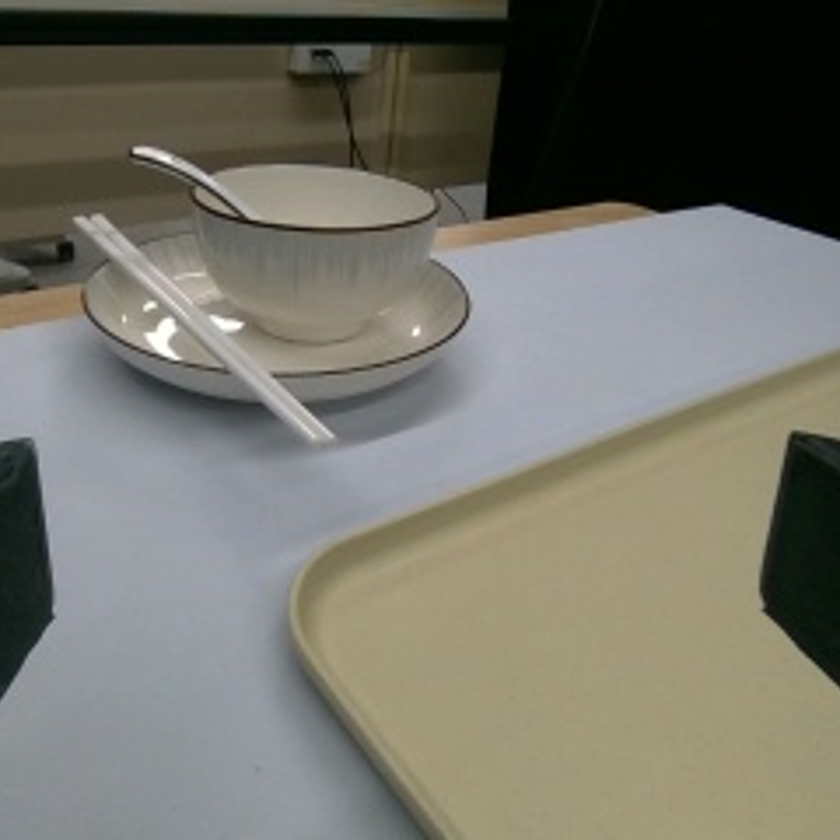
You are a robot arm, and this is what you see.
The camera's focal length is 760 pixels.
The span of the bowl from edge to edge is 3.9 inches.
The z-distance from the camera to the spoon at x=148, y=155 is 13.3 inches.
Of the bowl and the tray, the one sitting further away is the bowl.
